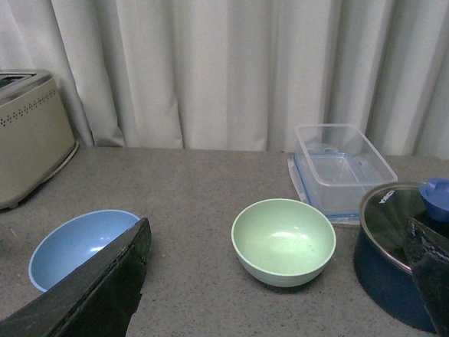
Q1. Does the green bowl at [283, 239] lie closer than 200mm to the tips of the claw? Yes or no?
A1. no

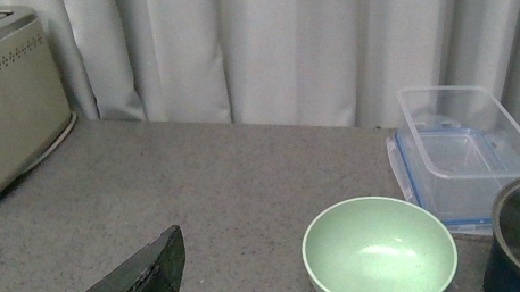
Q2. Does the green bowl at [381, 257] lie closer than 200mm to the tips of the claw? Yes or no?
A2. no

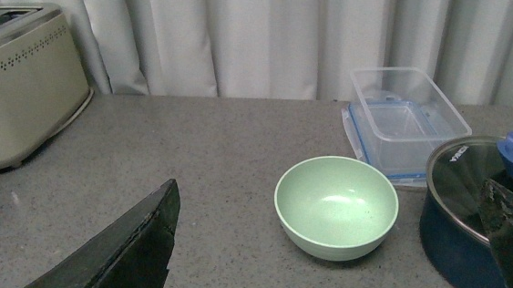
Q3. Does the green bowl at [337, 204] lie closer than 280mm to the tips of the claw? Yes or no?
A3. no

